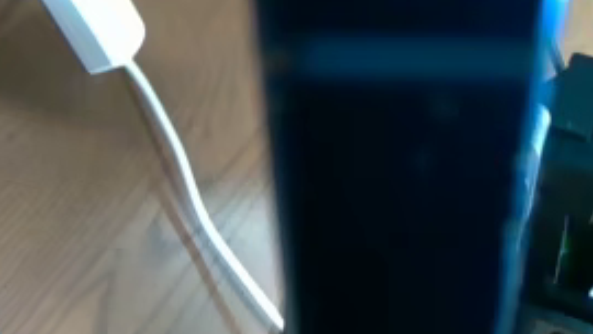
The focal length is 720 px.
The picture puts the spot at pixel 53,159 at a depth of 20.1 inches.
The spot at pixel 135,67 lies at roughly 23.2 inches from the camera.
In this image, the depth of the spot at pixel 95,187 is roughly 21.4 inches.
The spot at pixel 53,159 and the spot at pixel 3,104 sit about 2.0 inches from each other.
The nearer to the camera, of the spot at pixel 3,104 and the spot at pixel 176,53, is the spot at pixel 3,104.
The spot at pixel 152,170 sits 23.7 inches from the camera.
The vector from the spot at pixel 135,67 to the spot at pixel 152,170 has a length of 3.3 inches.
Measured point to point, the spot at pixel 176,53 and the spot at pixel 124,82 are 3.3 inches apart.
